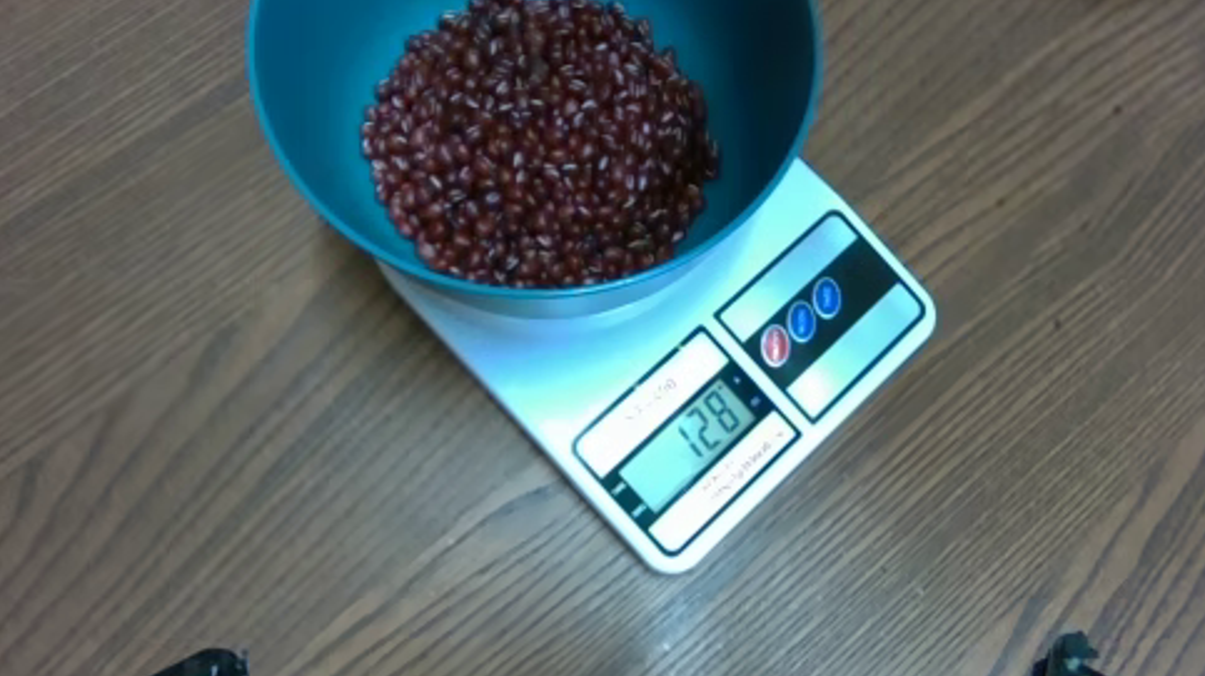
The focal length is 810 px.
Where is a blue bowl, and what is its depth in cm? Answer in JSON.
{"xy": [340, 8], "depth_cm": 26.5}
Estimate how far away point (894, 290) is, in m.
0.316
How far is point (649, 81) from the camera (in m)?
0.293
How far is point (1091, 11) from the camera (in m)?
0.377
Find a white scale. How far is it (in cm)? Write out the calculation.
Position in the image: (679, 395)
Opposite edges: (528, 428), (809, 170)
Size in pixels = sqrt((809 - 528)^2 + (428 - 170)^2) = 381 px
Real size: about 14.9 cm
Distance from the camera = focal length * real size / size in pixels = 810 * 14.9 / 381 = 31.7 cm
